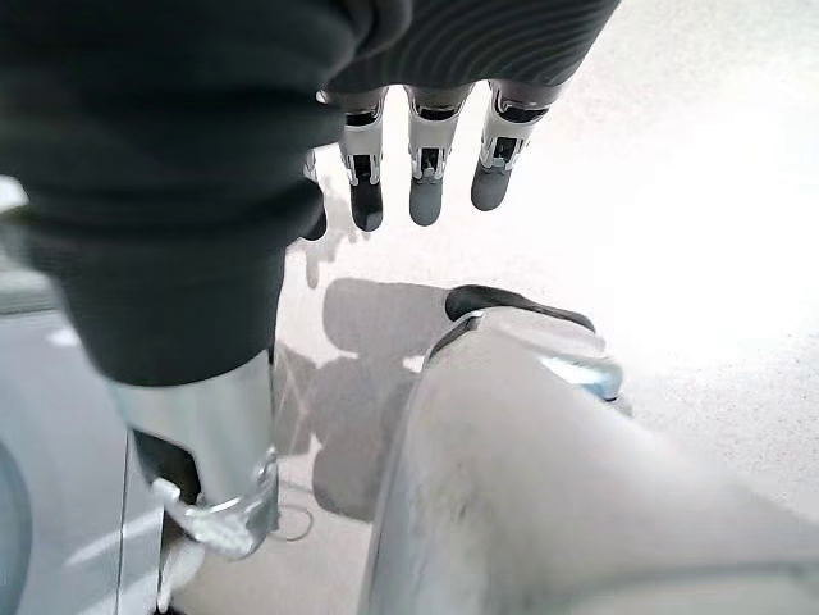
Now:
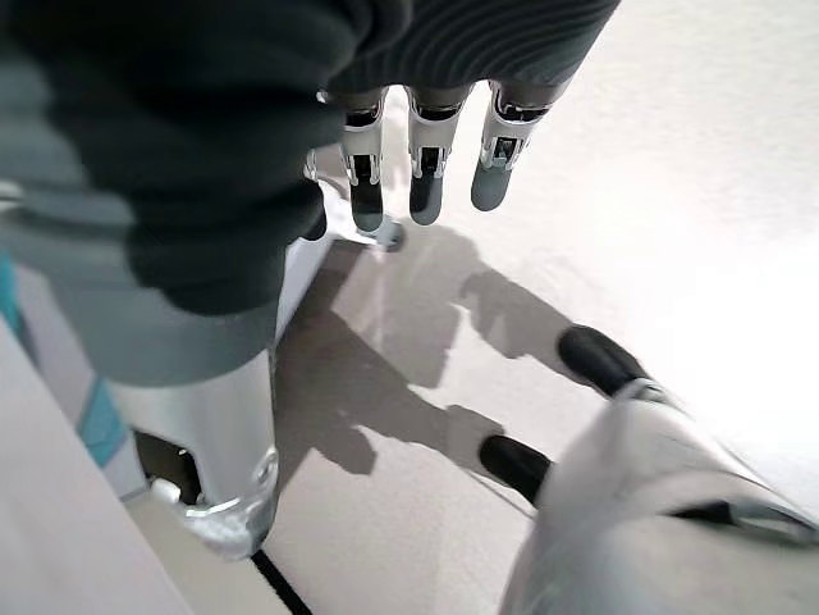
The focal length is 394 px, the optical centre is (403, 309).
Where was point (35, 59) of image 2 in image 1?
on the gripper
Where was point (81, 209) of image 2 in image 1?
on the gripper
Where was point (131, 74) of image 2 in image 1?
on the gripper
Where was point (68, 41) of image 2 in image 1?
on the gripper
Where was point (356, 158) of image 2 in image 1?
on the gripper
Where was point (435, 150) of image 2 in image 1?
on the gripper
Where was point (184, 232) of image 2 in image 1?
on the gripper
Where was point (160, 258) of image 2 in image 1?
on the gripper
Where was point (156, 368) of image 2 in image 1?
on the gripper
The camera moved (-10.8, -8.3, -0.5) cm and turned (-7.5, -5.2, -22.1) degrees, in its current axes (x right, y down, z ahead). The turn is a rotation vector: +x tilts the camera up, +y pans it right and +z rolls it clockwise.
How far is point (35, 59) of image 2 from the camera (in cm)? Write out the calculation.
In image 1: it moves with the camera, so can't triangulate
Depth by eye ~ 3.7 cm
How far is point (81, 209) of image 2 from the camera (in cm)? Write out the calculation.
In image 1: it moves with the camera, so can't triangulate
Depth by eye ~ 4.7 cm
